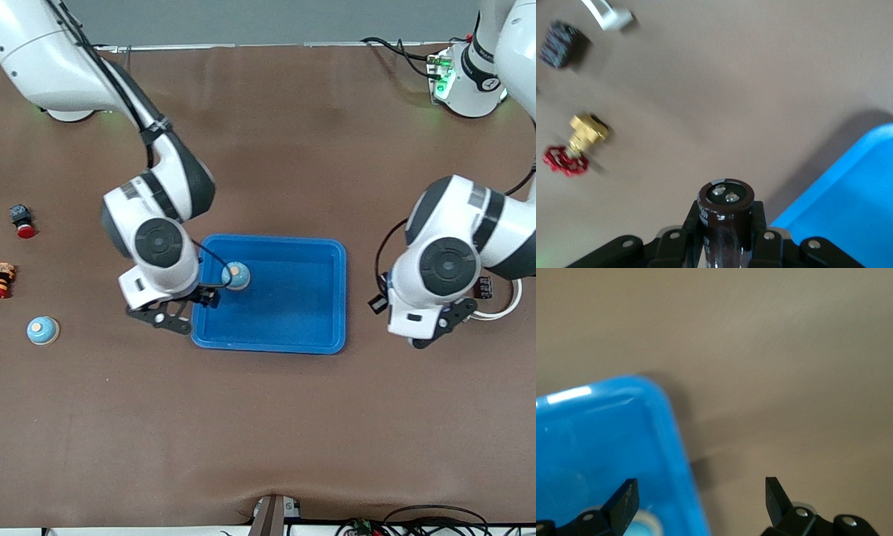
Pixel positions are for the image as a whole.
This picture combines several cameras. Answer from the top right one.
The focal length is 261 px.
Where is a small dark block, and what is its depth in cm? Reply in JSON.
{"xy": [558, 43], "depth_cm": 28.0}
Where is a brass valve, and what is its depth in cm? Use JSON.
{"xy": [578, 144], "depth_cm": 31.4}
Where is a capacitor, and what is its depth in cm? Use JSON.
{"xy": [725, 228], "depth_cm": 12.8}
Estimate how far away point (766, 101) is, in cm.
28.1
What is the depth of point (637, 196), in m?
0.35
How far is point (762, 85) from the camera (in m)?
0.28
